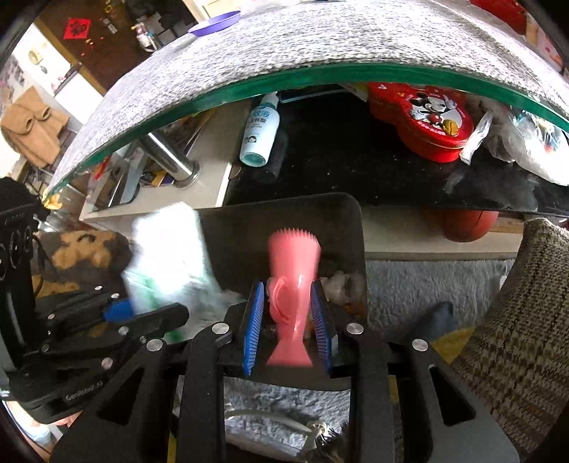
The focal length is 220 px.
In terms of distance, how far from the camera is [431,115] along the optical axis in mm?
188

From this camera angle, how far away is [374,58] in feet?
0.22

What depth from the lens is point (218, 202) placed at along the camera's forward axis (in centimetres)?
28.2

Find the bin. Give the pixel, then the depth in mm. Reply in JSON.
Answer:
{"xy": [351, 221], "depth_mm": 201}

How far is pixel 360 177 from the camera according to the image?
0.24 meters

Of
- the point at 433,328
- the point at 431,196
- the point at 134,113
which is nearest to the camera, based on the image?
the point at 134,113

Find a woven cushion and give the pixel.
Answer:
(526,313)

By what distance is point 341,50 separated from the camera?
7.2 centimetres

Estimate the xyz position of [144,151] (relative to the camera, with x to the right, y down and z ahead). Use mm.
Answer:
(-190, -115, 241)

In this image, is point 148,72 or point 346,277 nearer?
point 346,277

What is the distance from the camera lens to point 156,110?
0.353 feet

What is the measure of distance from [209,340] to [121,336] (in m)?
0.07

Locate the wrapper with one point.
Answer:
(170, 256)

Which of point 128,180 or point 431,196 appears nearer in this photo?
point 431,196

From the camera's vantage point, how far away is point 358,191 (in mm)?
235

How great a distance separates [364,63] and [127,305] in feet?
0.66

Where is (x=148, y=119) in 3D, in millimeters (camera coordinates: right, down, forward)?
(-91, -78, 112)

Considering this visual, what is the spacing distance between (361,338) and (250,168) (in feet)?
0.87

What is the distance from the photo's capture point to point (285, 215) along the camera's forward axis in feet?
0.74

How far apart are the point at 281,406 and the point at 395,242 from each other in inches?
15.32
